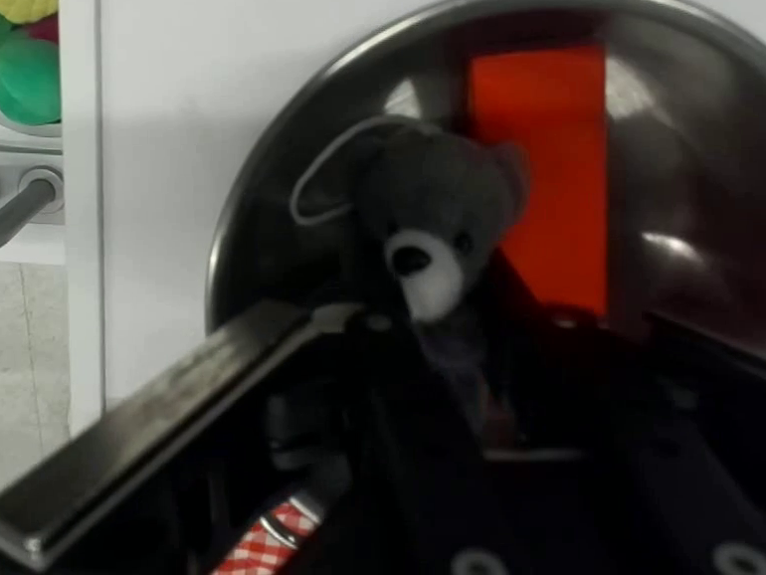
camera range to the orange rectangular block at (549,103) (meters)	0.159
